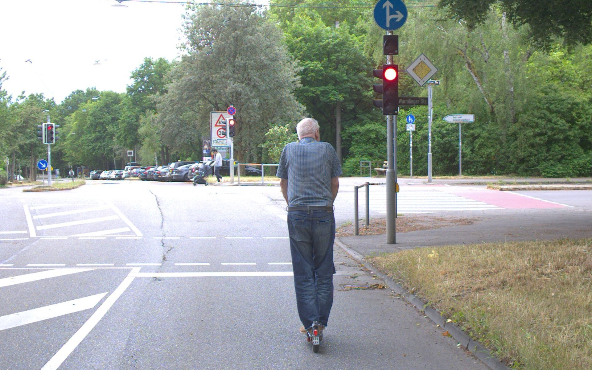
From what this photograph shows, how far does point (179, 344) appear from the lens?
29.5 feet

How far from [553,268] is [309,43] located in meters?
57.1

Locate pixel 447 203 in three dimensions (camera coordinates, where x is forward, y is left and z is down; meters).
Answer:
(31.54, -4.57, 0.67)

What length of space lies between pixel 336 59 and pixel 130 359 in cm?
5883

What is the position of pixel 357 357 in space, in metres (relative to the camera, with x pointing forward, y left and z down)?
(8.49, -0.51, 1.41)

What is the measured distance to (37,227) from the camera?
22.9 metres

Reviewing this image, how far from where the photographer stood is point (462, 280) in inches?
458

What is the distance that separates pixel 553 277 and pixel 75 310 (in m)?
4.95

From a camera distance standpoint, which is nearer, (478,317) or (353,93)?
(478,317)

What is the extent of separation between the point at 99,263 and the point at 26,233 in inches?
241

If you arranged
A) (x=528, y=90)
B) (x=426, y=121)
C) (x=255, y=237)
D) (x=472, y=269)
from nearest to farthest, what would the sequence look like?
(x=472, y=269) → (x=255, y=237) → (x=528, y=90) → (x=426, y=121)

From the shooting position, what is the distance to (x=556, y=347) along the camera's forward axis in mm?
7503

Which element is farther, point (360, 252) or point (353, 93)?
point (353, 93)

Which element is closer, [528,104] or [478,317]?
[478,317]

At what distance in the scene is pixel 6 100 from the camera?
2679 inches

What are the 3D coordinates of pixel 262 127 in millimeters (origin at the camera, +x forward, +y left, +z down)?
(58511, 1760, -2936)

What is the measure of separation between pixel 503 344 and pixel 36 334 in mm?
4230

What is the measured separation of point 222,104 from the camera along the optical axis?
2538 inches

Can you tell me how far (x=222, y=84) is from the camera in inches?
2314

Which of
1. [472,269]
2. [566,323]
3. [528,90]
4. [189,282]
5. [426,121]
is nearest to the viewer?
[566,323]

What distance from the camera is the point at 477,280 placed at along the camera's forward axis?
1140 cm

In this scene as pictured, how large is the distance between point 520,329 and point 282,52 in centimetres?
5944

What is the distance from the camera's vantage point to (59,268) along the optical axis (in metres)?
14.9
